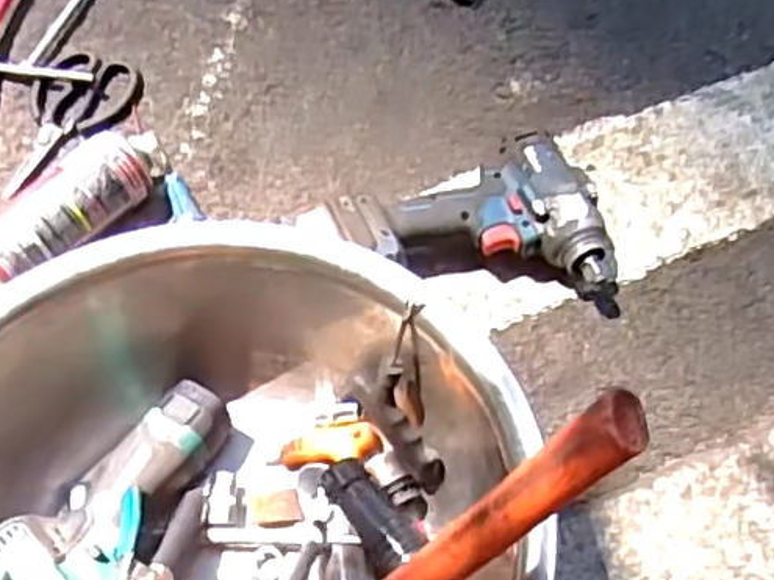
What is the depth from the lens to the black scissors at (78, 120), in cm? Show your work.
Edge pixels: (1, 194), (142, 95)
True span across the view ≈ 16.5 cm
Span in pixels = √((142 − 1)² + (194 − 95)²) = 172 px
Focal length ≈ 910 px
Depth = focal length × true span ÷ span in pixels = 910 × 16.5 ÷ 172 = 87.3 cm
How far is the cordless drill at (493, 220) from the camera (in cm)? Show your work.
Edge pixels: (296, 218), (618, 304)
True span across the view ≈ 27.6 cm
Span in pixels = √((618 − 296)² + (304 − 218)²) = 333 px
Depth = focal length × true span ÷ span in pixels = 910 × 27.6 ÷ 333 = 75.4 cm
